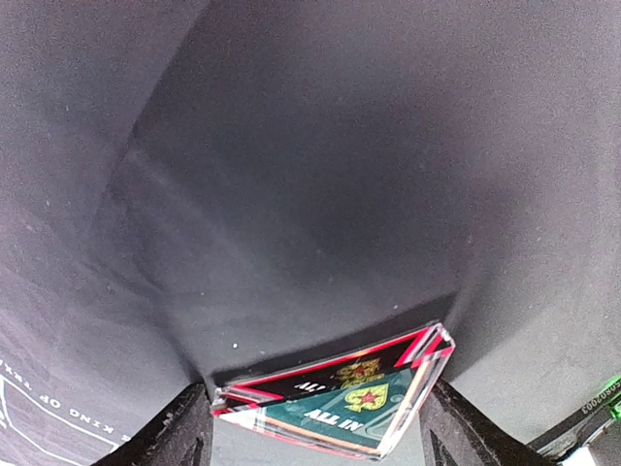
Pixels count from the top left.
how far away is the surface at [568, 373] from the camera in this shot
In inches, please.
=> Approx. 3.7 in.
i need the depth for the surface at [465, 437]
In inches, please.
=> Approx. 2.6 in.
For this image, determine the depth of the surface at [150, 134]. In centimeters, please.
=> Approx. 5.4 cm.
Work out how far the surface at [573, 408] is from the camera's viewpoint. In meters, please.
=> Approx. 0.115 m.
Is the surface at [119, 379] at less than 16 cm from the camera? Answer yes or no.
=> Yes.
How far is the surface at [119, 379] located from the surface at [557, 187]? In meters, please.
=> Approx. 0.135 m.
